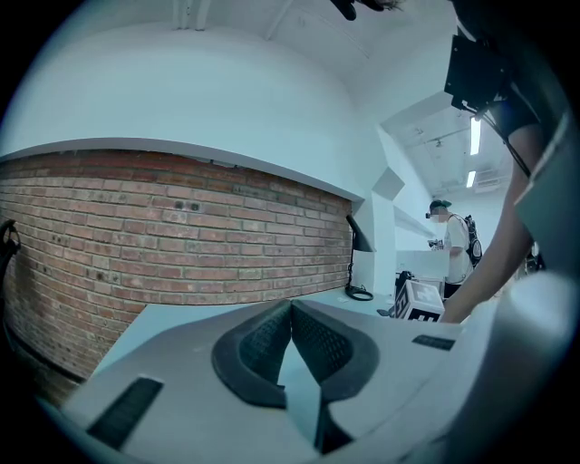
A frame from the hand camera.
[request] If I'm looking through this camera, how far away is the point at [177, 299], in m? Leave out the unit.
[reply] 0.456
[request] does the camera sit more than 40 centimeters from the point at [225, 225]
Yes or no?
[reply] yes
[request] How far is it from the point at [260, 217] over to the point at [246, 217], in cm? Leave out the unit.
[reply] 7.0
